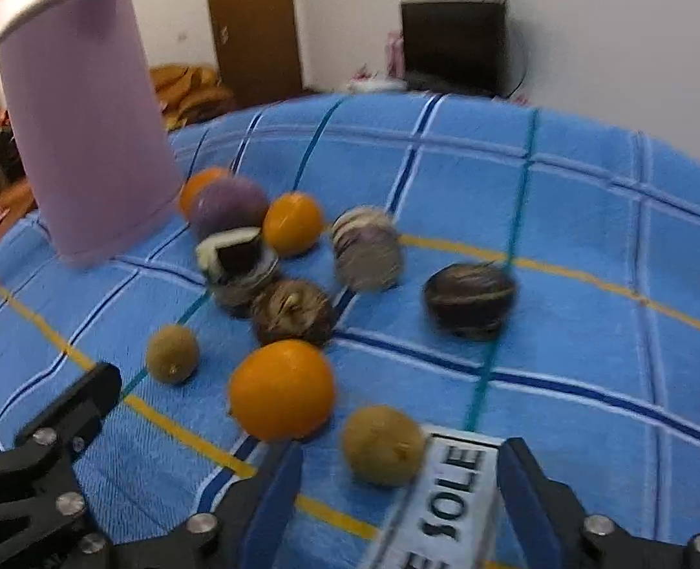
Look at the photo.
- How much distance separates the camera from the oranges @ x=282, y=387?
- about 5.2 inches
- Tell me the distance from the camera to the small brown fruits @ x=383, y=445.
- about 4.6 inches
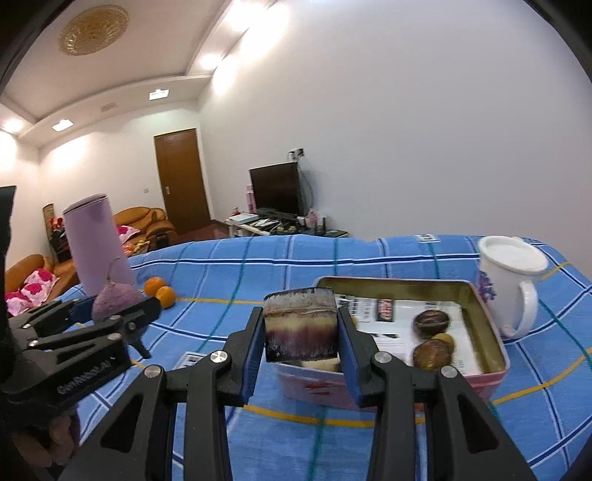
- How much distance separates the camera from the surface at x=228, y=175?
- about 125.0 inches
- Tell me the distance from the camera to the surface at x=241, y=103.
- about 89.4 inches
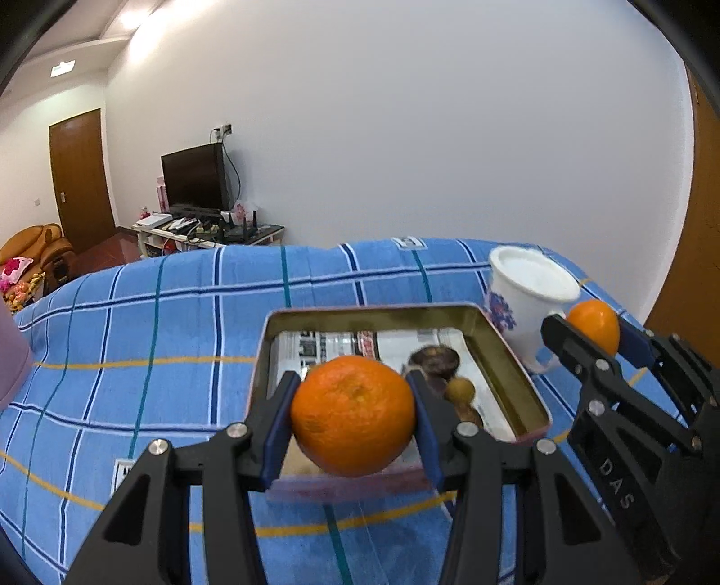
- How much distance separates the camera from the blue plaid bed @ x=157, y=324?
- about 9.9 inches
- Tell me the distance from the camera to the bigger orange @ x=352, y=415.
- about 3.3 inches
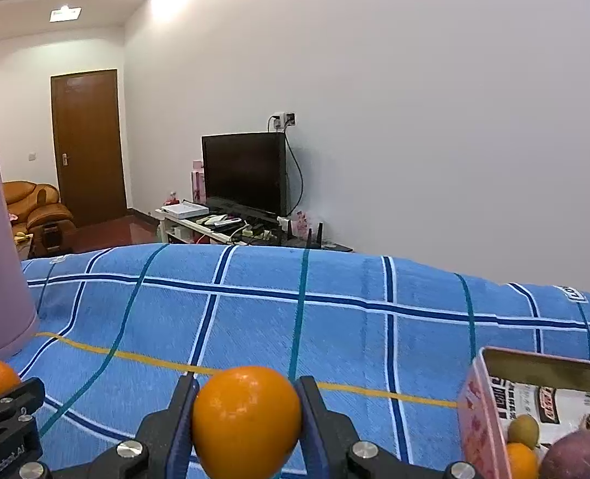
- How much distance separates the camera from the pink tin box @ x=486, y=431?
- about 5.9 inches
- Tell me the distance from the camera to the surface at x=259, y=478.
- about 3.2 inches
